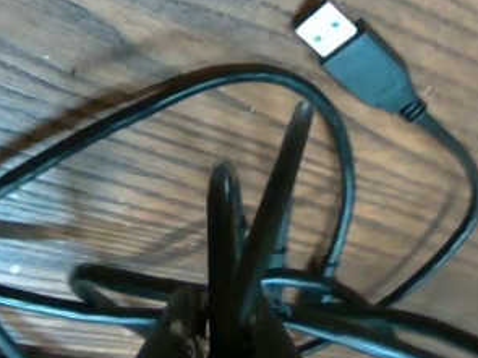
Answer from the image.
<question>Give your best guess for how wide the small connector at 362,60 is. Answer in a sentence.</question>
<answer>I'd estimate 1.6 cm.</answer>
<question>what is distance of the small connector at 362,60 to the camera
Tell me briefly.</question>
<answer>14.7 cm or so.</answer>
